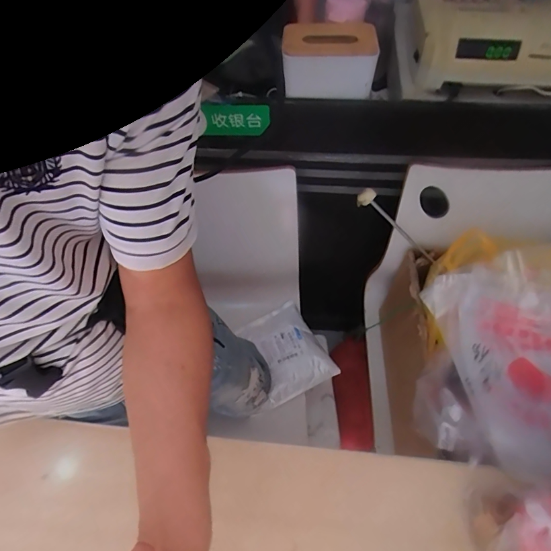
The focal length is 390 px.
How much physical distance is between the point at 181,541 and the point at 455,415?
368 mm

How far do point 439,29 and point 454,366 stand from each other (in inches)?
21.05

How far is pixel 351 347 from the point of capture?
4.274ft

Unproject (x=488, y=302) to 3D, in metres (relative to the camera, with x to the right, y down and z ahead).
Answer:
(0.358, 0.046, 0.653)

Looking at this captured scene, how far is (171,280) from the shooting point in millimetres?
366

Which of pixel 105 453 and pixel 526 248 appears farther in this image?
pixel 526 248

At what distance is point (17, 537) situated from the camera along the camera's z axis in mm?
487

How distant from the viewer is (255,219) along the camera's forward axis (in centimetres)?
87.8

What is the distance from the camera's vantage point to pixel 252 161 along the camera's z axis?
0.801 m

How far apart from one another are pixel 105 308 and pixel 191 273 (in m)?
0.098

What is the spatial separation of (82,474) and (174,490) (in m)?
0.294

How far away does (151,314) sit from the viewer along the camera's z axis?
0.358 meters

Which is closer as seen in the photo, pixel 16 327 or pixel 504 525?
pixel 16 327

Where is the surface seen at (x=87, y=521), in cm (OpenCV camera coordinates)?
(-24.0, 31.4, 49.4)

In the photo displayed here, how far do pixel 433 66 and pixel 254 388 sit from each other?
654 millimetres

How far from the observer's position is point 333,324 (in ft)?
4.609

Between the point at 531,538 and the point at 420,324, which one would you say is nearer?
the point at 531,538

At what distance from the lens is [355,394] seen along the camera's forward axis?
4.041ft

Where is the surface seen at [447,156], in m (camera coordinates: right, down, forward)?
(0.323, -0.223, 0.729)

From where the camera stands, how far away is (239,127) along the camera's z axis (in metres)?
0.724

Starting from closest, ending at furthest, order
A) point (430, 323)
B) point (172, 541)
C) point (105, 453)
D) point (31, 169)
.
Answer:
point (31, 169) < point (172, 541) < point (105, 453) < point (430, 323)

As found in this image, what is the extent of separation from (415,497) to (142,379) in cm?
38.5

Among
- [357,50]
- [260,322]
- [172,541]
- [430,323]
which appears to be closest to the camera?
[172,541]
